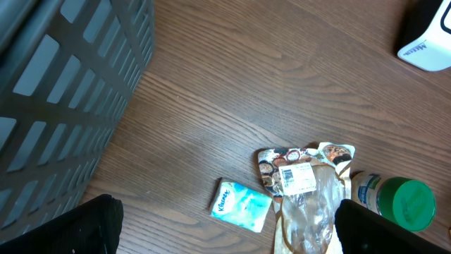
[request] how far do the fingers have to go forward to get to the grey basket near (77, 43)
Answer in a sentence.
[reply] The forward offset of the grey basket from the gripper's fingertips along the gripper's pointing direction is 6.0 centimeters.
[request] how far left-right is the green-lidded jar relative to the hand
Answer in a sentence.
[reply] The sideways correction needed to align the end effector with the green-lidded jar is 22.0 centimeters to the right.
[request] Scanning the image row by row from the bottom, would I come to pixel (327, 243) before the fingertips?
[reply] Yes.
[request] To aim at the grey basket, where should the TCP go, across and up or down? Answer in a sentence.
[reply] In the plane normal to the approach direction, the tool must move to align with the grey basket by 8.0 centimeters to the left and 5.9 centimeters up.
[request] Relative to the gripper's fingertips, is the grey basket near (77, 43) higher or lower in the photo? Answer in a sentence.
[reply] The grey basket near (77, 43) is higher in the photo.
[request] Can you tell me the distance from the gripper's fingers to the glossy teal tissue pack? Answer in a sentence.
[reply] The straight-line distance between the gripper tips and the glossy teal tissue pack is 22.6 centimeters.
